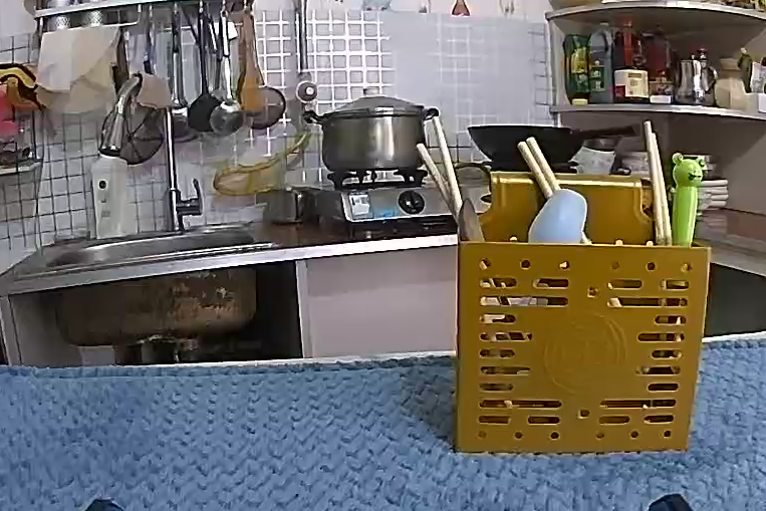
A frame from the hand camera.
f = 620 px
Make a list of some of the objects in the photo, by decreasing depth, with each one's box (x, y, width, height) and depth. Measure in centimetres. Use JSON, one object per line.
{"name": "glass sauce bottle", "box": [611, 19, 37, 84], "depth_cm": 167.0}
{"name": "hanging metal ladle", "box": [210, 1, 35, 135], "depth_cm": 146.2}
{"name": "silver cooking pot", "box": [308, 95, 131, 80], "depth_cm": 133.2}
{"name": "metal sink", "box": [42, 225, 232, 46], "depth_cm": 128.3}
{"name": "gas stove", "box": [317, 173, 139, 66], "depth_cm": 124.9}
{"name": "wooden chopsticks", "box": [417, 120, 67, 122], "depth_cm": 40.0}
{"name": "yellow utensil holder", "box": [455, 173, 255, 280], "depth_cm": 34.9}
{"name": "green plastic utensil", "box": [672, 154, 32, 92], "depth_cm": 33.7}

